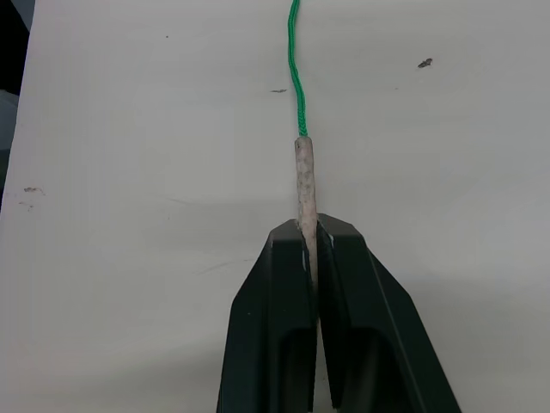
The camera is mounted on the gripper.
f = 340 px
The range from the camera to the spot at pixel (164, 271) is 10.5 centimetres.
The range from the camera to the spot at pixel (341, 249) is 7.3 centimetres.
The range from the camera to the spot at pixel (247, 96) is 12.7 centimetres.
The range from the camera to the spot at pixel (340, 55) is 13.5 centimetres.
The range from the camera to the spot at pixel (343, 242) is 7.5 centimetres.
